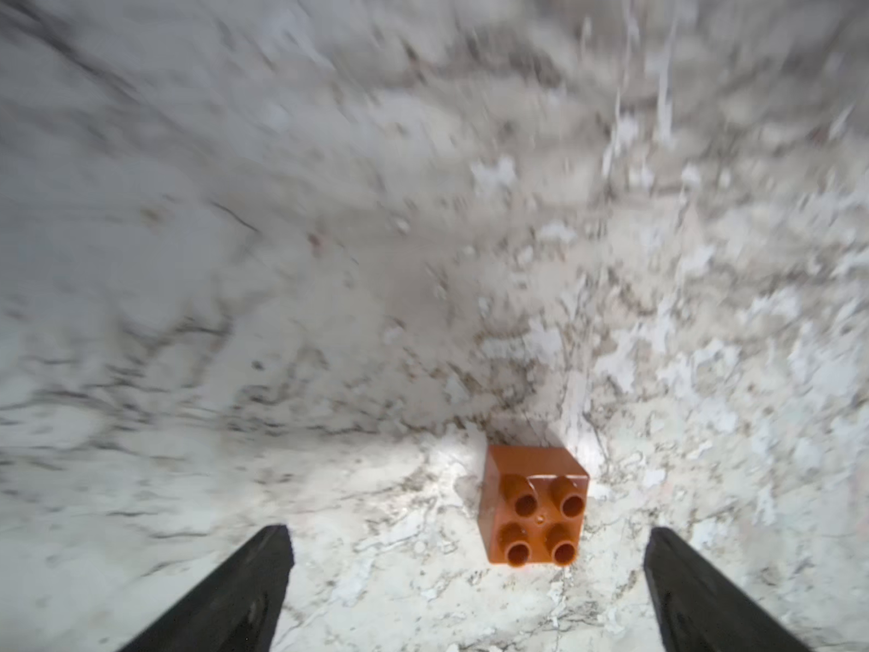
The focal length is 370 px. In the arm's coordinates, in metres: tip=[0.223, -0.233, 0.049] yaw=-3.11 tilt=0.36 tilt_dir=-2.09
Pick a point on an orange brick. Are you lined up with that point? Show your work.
Orange brick: at (536, 483)
Where the gripper would land: (437, 459)
Gap right in the picture ~ 0.030 m
Gap up in the picture ~ 0.001 m
Picture right, in the arm's axes = (cos(yaw), sin(yaw)) = (cos(-3.11), sin(-3.11)) = (-1.000, -0.032)
Picture up, in the arm's axes = (-sin(yaw), cos(yaw)) = (0.032, -1.000)
Move = gap right * picture right + gap up * picture up = 0.030 * (-1.000, -0.032) + 0.001 * (0.032, -1.000) = (-0.030, -0.002) m
Target = tip + move = (0.223, -0.233) + (-0.030, -0.002) = (0.193, -0.235) m
Length of the move = sqrt((-0.030)**2 + (-0.002)**2) = 0.030 m
Lined up (within 0.02 m)? 0.030 >= 0.02, so no
